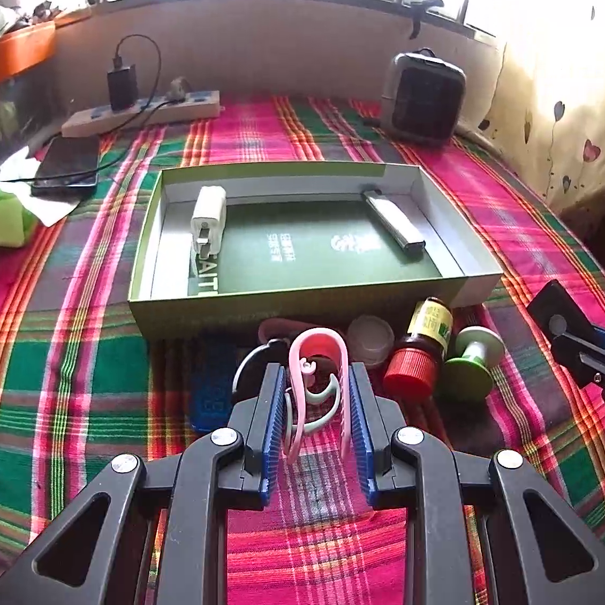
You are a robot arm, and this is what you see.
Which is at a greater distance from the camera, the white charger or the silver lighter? silver lighter
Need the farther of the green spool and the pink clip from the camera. green spool
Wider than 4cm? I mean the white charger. nope
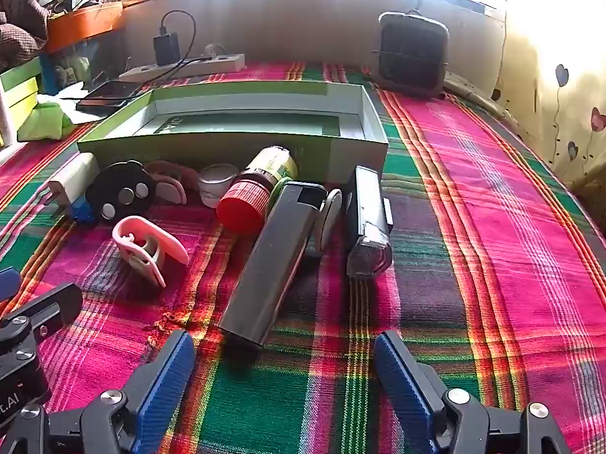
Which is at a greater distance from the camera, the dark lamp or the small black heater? small black heater
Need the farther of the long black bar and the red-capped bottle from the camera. red-capped bottle
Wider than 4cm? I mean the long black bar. nope
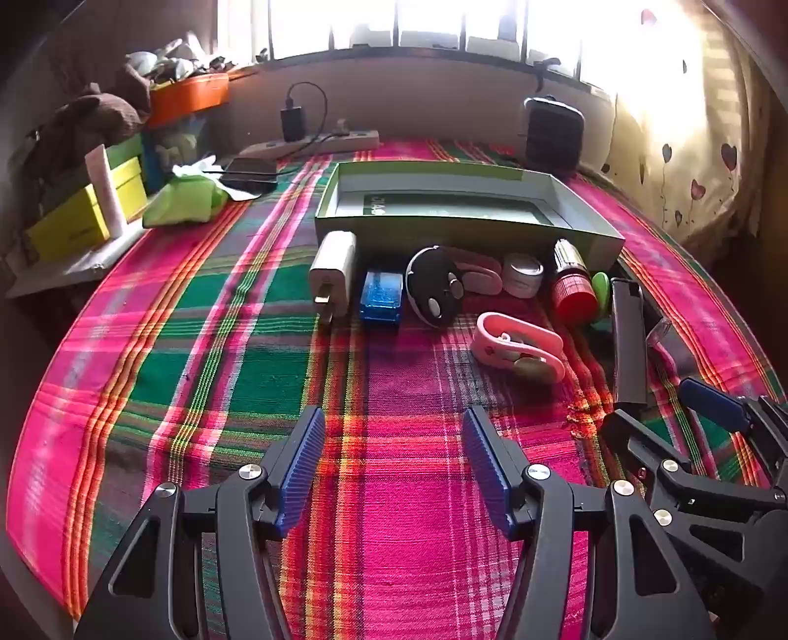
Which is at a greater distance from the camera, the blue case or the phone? phone
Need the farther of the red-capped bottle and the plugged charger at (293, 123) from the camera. plugged charger
